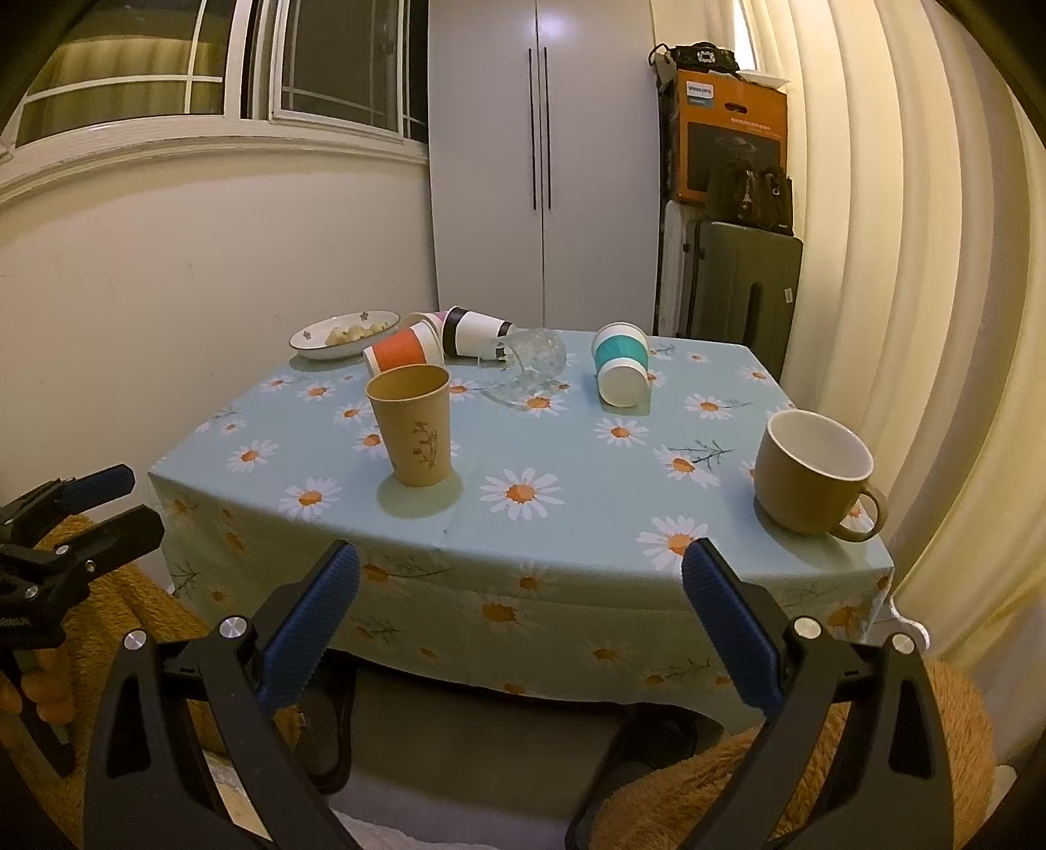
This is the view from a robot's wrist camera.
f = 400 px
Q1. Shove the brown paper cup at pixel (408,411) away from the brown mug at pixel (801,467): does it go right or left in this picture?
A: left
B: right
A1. A

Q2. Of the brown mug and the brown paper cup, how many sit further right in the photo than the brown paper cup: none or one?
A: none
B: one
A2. B

